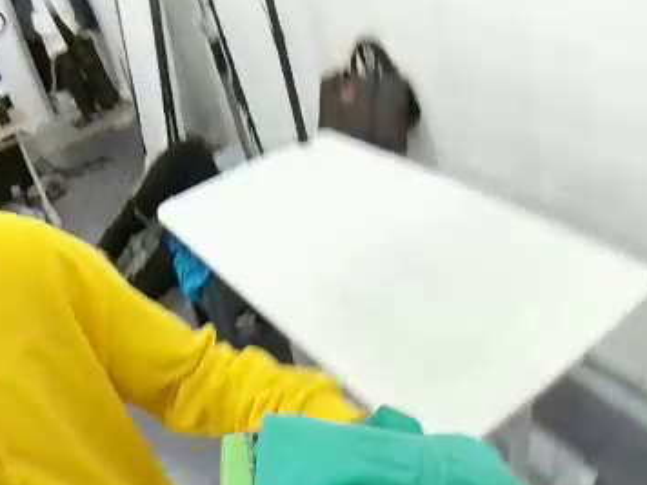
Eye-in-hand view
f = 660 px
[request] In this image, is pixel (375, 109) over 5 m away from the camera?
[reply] No.
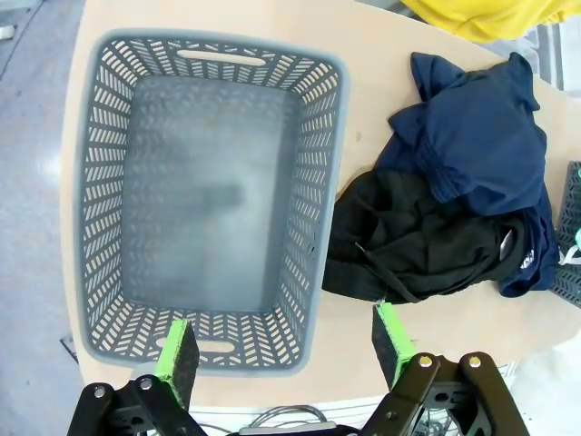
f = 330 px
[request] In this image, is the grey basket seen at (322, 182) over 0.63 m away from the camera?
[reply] No.
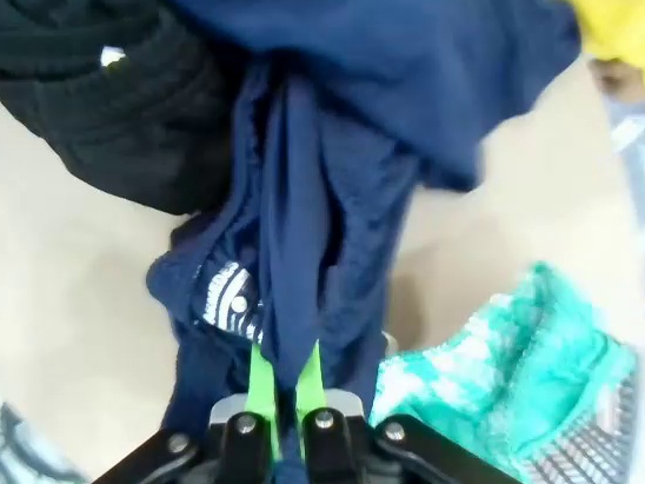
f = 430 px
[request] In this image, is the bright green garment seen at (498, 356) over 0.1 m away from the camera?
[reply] Yes.
